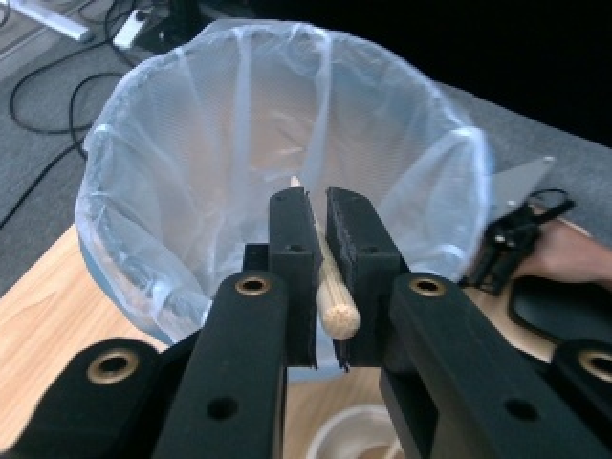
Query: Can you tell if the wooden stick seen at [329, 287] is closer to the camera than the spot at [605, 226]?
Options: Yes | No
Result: Yes
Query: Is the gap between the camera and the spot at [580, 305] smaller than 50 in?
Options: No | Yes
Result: Yes
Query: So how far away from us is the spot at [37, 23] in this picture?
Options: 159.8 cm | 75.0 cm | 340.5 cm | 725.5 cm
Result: 159.8 cm
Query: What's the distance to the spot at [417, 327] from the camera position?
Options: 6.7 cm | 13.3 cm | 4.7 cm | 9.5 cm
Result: 6.7 cm
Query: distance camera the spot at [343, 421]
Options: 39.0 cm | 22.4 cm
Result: 39.0 cm
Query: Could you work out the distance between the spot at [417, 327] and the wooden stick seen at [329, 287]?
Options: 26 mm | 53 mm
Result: 26 mm
